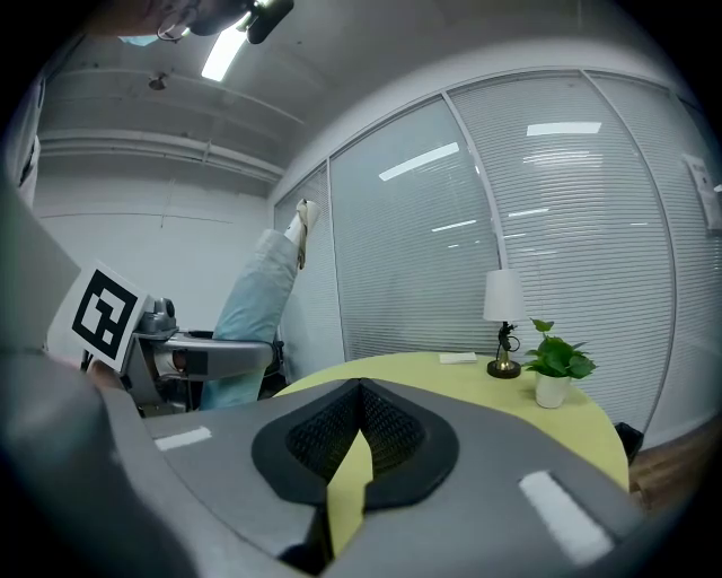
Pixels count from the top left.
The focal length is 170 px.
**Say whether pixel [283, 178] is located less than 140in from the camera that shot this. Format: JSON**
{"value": true}

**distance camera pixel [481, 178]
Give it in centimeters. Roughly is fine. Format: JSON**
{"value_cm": 68}

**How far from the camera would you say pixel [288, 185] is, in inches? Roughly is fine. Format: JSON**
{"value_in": 71}

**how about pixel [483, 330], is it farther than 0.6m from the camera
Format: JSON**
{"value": true}

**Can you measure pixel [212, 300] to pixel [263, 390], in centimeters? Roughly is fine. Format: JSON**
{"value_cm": 119}

